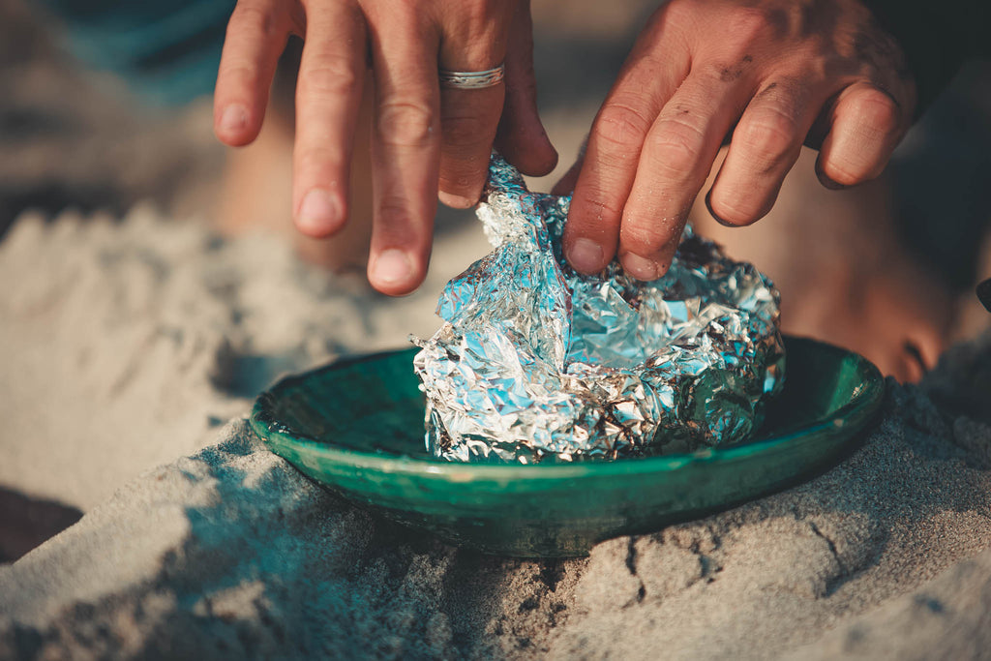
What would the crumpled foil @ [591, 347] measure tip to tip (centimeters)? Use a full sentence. The longest side of the crumpled foil @ [591, 347] is approximately 12.4 cm.
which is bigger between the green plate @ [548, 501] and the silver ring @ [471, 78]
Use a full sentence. Regardless of how they appear in the image, the bigger of the green plate @ [548, 501] and the silver ring @ [471, 78] is the green plate.
